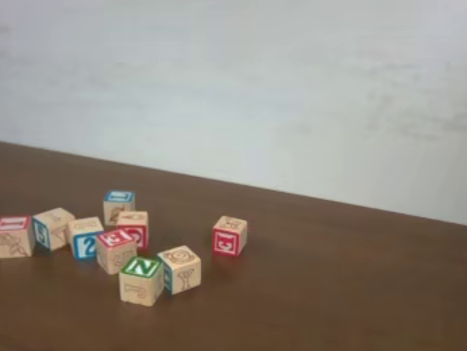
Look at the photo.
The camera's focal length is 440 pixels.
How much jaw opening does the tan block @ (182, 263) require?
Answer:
3.4 cm wide.
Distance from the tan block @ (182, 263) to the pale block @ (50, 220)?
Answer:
Roughly 15.4 cm.
